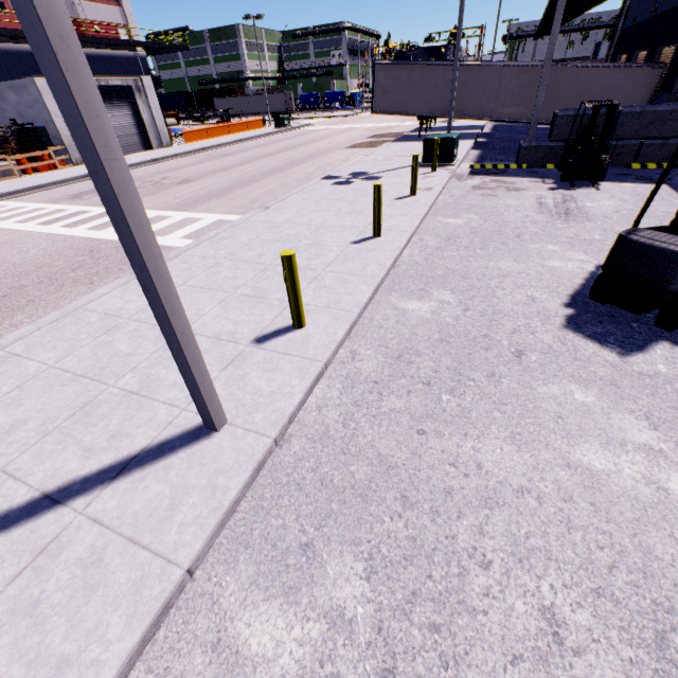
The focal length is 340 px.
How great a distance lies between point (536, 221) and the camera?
871 centimetres

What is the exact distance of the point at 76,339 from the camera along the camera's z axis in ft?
17.7

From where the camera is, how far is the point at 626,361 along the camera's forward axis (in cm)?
435

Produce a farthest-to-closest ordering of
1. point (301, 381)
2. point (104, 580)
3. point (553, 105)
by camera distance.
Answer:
point (553, 105) > point (301, 381) > point (104, 580)

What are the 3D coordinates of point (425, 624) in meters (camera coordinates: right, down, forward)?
(0.60, 2.00, 2.37)

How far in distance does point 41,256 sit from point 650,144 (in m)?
20.3

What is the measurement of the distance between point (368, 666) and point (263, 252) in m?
7.30

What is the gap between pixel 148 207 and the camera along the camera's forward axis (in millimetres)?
13398

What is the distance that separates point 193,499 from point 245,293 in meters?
3.95

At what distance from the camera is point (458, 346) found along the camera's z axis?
483 centimetres

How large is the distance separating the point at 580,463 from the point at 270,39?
100812 mm

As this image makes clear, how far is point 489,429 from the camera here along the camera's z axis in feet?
12.0

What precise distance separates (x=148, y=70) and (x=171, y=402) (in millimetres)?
45072

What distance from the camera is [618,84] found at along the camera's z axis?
17.9m

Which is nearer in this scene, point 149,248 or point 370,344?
point 149,248

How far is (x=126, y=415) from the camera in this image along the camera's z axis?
3988mm

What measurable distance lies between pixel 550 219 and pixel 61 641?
11057 mm

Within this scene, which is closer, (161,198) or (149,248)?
(149,248)

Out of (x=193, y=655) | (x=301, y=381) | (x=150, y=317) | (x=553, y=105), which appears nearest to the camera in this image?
(x=193, y=655)

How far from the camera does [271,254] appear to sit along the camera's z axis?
7750 millimetres

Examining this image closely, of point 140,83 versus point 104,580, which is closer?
point 104,580

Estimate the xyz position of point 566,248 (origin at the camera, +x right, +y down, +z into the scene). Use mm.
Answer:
(4878, -1944, 7277)

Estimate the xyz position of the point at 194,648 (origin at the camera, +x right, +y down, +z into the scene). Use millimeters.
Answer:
(-1004, 2151, 2354)
